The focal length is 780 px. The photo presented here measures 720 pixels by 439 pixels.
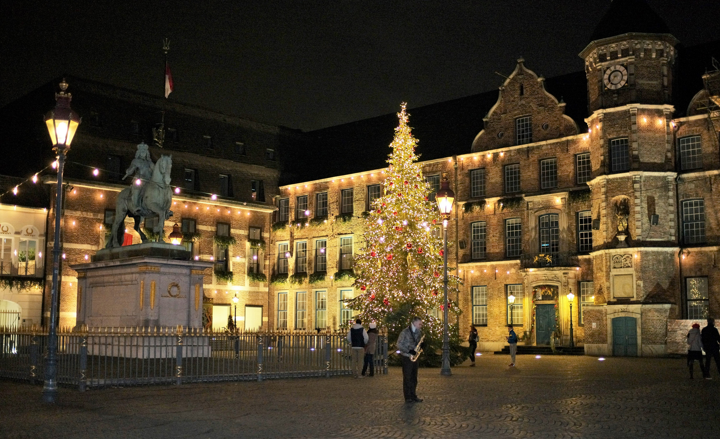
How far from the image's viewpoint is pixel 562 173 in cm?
3947

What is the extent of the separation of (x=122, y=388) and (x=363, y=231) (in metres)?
30.2

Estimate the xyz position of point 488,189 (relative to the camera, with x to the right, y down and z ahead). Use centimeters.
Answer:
(685, -160, 4191)

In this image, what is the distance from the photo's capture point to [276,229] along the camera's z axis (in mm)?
49281

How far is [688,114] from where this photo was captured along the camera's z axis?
3594cm

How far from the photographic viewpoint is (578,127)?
3928cm

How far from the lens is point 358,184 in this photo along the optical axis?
1825 inches

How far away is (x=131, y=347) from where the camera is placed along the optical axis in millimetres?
15656

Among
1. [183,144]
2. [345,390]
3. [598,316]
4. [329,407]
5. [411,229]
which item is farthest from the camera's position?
[183,144]

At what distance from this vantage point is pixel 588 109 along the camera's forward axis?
39094 millimetres

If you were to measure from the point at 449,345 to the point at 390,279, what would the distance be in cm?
407

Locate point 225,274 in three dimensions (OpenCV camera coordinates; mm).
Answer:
(-7804, 3213, 45406)

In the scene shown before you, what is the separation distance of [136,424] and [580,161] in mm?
32065

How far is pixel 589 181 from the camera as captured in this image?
1480 inches

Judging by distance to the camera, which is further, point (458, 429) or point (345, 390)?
point (345, 390)

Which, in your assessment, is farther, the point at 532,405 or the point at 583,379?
the point at 583,379

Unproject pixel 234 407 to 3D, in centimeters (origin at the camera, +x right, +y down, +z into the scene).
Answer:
(-204, 306, 1275)

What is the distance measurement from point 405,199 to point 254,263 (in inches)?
784

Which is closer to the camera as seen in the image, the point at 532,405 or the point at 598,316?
the point at 532,405

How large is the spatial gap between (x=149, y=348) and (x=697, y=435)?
11.2 m

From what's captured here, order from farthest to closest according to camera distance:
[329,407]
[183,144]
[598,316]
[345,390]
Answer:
[183,144] > [598,316] > [345,390] > [329,407]

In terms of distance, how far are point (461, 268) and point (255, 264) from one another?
1334cm

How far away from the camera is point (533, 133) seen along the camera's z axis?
134ft
